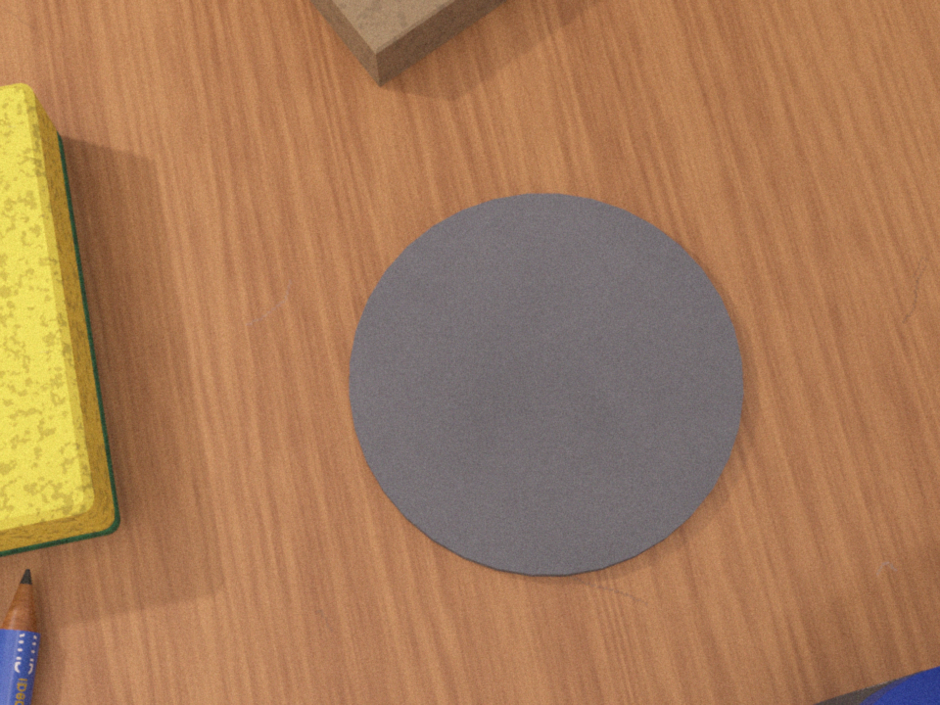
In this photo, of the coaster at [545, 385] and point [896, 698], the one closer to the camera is point [896, 698].
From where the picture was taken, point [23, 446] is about fifteen inches away.
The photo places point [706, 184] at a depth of seventeen inches.
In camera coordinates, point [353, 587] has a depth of sixteen inches.
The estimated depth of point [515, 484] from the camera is sixteen inches.
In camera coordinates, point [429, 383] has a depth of sixteen inches.
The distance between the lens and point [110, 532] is sixteen inches.
